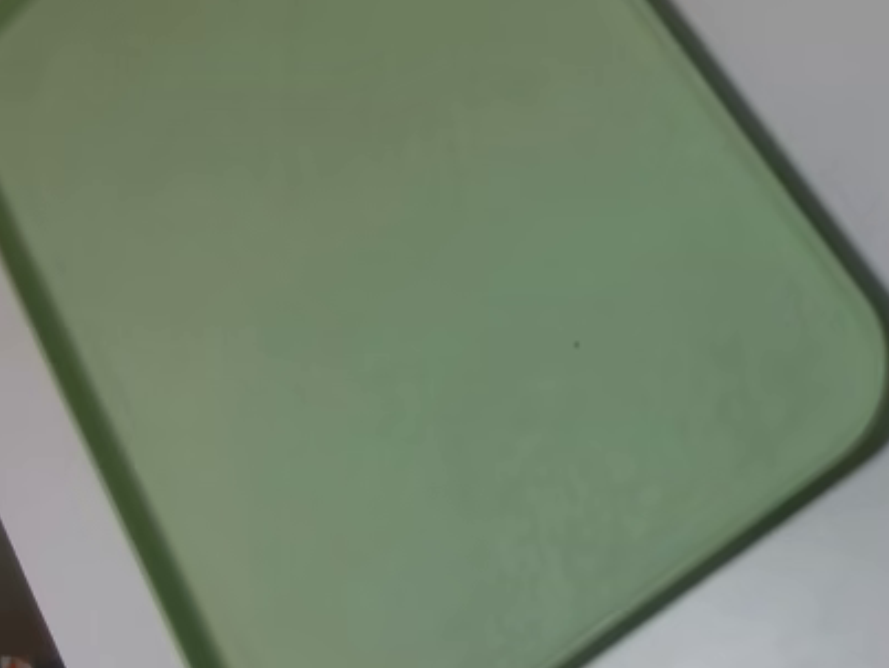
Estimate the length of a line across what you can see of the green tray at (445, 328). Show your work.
Real size ≈ 27.1 cm
Edges: (91, 447), (693, 52)
Size in pixels = √((693 - 91)² + (447 - 52)²) = 720 px
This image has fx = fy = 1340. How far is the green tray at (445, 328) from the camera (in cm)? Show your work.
Distance from the camera = focal length · real size / size in pixels = 1340 · 27.1 / 720 = 50.4 cm
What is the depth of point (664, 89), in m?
0.444
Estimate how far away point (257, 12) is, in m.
0.515
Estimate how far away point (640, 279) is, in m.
0.438
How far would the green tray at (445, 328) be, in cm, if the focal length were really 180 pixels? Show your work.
Distance from the camera = focal length · real size / size in pixels = 180 · 27.1 / 720 = 6.8 cm
